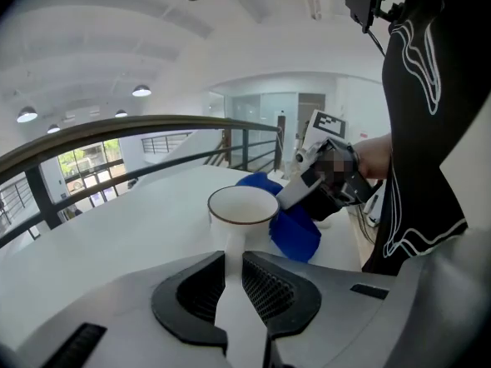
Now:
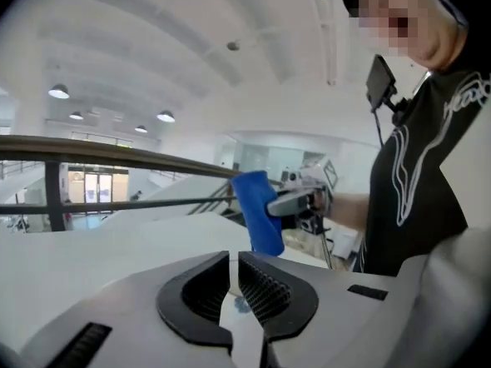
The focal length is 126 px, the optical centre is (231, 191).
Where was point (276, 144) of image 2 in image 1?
[267, 90]
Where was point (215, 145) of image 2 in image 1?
[201, 105]
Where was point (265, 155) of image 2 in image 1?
[256, 105]
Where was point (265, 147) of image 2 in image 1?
[255, 96]
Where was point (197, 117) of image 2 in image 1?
[175, 82]
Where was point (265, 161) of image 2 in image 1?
[258, 111]
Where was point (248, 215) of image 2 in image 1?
moved
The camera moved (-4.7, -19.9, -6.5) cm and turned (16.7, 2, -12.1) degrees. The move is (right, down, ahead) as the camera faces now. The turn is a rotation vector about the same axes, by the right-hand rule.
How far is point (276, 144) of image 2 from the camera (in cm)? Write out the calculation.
Same point in image 1: (267, 90)
Lens distortion: too large to triangulate
Depth by eye ~ 501.7 cm
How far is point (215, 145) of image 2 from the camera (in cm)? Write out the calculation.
Same point in image 1: (201, 105)
Lens distortion: too large to triangulate
Depth by eye ~ 462.6 cm
